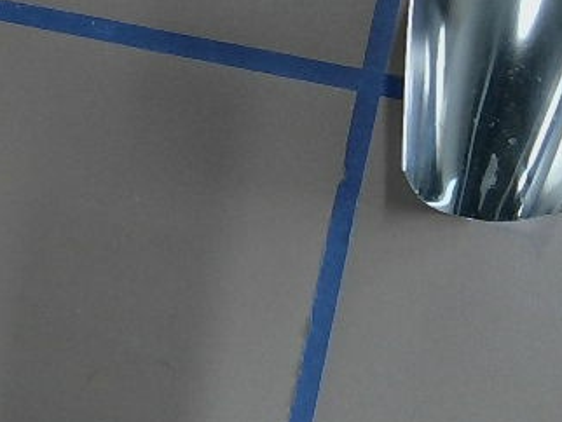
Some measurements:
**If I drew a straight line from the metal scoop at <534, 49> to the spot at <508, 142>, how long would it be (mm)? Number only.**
38

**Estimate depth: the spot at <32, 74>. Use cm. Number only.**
35.0

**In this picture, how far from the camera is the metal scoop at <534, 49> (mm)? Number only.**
329

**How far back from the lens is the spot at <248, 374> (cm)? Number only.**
35.5

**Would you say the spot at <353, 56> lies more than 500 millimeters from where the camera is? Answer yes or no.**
no

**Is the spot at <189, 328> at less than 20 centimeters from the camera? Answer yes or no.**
no

